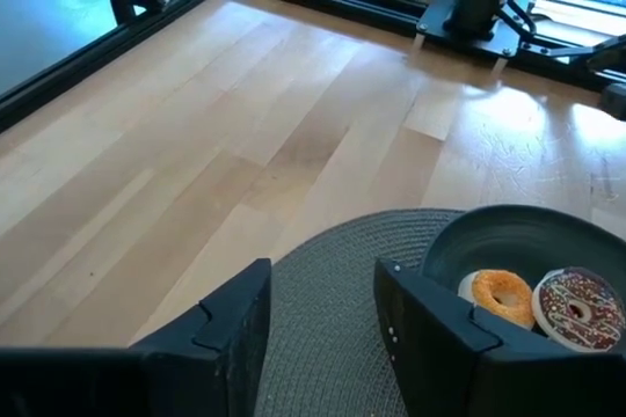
In this image, the black plate at (530, 241) sits on the gripper's right.
The fingertips will meet the small donut at (579, 307) after a gripper-frame move of 16.6 cm right, 7.6 cm down and 9.7 cm forward.
The remaining forward travel before the fingers are even with the black plate at (530, 241) is 16.8 cm.
